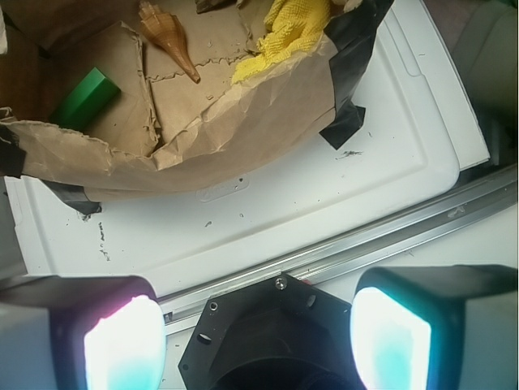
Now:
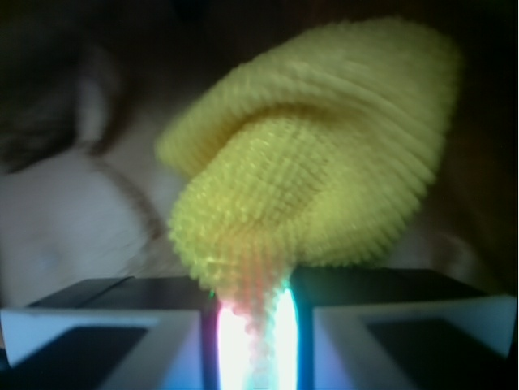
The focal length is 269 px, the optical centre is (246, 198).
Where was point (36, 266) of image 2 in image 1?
[204, 37]
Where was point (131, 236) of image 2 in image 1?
[240, 33]
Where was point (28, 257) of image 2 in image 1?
[201, 34]
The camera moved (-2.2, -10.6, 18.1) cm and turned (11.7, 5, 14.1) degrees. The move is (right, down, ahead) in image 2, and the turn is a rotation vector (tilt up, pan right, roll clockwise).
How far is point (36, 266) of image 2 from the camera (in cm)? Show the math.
Same point in image 1: (204, 37)
Lens distortion: too large to triangulate
Depth by eye ≈ 8.5 cm
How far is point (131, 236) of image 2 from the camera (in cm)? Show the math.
Same point in image 1: (240, 33)
Lens distortion: small
Corrected for the turn = (240, 33) rotated by (-11.7, -5, -14.1) degrees = (188, 108)
Shift in y = 108 - 236 = -128 px
Pixels from centre = 108 - 198 = -90 px
Depth = (focal length · move down - pixels from centre · move ahead) / shift = (269 · (-10.6) - (-90) · 18.1) / (-128) = (-2851.4 - (-1629)) / (-128) = -1222.4 / (-128) = 9.6 cm
